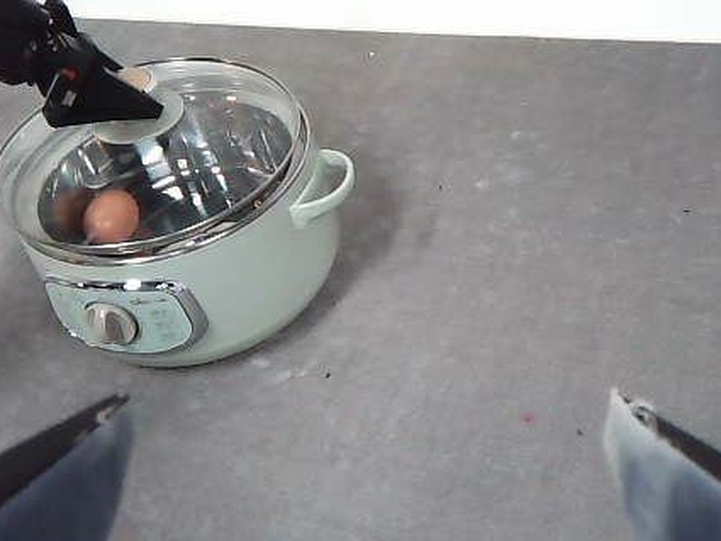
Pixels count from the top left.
Q: Depth reading at the egg at pixel (112,214)? A rough figure will do.
A: It's 64 centimetres away.
Q: What is the depth value of pixel (338,341)? A rough figure will do.
A: 62 centimetres from the camera.
Q: For this image, determine the depth of the pot at pixel (236,295). A rough figure will do.
A: The pot at pixel (236,295) sits about 56 centimetres away.
Q: Can you tell how far the grey tabletop at pixel (592,236) is from the camera? A rough figure will do.
A: Depth: 65 centimetres.
Q: How far is pixel (128,226) beyond pixel (58,102) as seen from the camera? A rough figure will do.
A: Just about 13 centimetres.
Q: By how much does the camera's distance to pixel (289,53) exceed its distance to pixel (469,433)? A rough figure will do.
A: That's about 40 centimetres.
Q: How far does the camera sit from pixel (402,450)? A rough figure will do.
A: Around 54 centimetres.
Q: What's the straight distance from pixel (338,341) over to the pot at pixel (236,295)? A rough figure will do.
A: 10 centimetres
